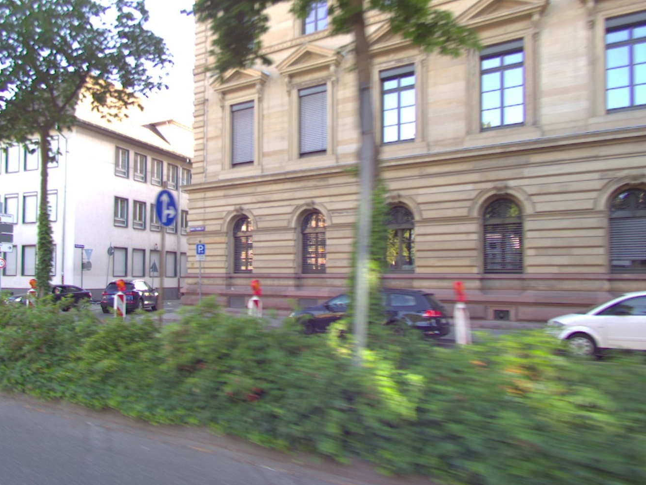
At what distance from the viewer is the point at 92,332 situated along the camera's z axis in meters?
7.19

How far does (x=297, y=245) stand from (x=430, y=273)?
5.44 m

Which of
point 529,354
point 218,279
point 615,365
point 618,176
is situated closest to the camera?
point 615,365

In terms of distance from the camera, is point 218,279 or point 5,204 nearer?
point 218,279

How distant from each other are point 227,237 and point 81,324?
1455 centimetres

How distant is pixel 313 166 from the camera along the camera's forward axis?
19354 mm

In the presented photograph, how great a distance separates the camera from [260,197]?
20.4 m

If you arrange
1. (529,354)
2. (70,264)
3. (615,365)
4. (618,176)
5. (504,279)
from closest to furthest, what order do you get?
(615,365) < (529,354) < (618,176) < (504,279) < (70,264)

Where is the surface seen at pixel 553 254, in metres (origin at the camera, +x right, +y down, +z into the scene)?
(6.90, 0.39, 15.69)

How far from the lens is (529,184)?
16.1 m

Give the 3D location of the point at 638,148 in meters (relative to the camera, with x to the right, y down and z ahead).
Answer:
(8.75, -2.56, 14.95)

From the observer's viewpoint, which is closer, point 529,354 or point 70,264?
point 529,354

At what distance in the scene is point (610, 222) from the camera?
50.6ft

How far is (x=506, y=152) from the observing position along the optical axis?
16.3 metres

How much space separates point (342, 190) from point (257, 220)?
13.0 ft

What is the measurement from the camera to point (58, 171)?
30.0 m

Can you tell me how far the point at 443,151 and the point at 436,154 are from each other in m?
0.49

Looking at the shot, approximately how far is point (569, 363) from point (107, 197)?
96.6ft

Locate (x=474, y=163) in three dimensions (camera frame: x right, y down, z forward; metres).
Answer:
(4.89, -2.50, 16.79)

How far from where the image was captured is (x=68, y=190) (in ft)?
97.0

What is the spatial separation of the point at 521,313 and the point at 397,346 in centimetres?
511

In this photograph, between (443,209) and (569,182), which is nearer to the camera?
(569,182)

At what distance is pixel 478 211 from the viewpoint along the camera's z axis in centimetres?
1679
